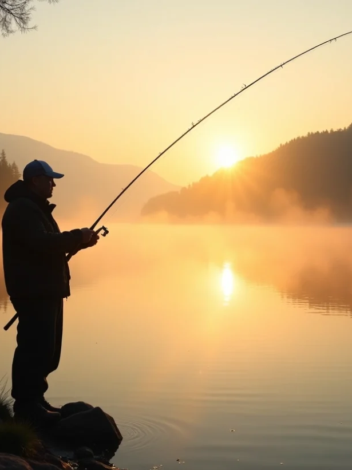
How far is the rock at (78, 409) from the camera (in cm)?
734.8
